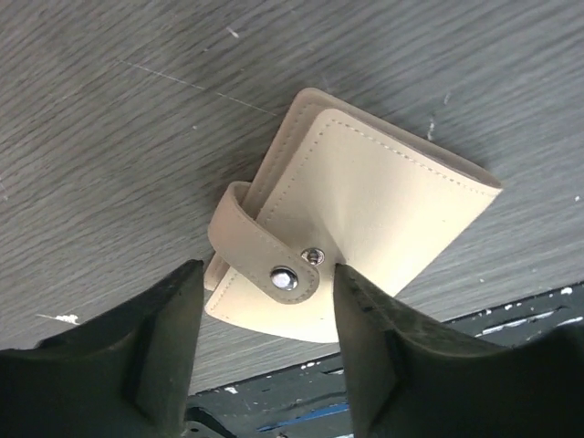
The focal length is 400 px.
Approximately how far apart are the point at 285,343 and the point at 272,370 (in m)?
0.030

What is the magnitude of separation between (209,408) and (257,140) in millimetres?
212

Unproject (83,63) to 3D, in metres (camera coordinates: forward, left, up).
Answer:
(0.113, 0.062, 0.046)

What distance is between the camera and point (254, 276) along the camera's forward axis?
5.41 inches

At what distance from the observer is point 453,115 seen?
132mm

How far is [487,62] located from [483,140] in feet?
0.091

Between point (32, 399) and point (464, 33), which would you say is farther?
point (464, 33)

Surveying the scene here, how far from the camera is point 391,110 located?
0.129 m

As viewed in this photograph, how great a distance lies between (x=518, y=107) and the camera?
131 mm

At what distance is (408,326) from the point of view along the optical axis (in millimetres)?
84

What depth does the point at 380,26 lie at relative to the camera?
112 mm

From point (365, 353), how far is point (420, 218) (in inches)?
2.28

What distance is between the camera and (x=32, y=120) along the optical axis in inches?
4.89

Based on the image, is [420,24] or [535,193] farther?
[535,193]

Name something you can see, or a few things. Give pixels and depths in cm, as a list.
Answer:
- snapped-shut card holder (380, 210): 13.4 cm

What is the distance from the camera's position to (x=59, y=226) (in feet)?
0.506

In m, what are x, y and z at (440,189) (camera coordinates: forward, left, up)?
(0.130, -0.048, 0.010)

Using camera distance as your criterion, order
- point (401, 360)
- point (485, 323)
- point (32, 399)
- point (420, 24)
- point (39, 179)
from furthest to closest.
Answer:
point (485, 323)
point (39, 179)
point (420, 24)
point (401, 360)
point (32, 399)
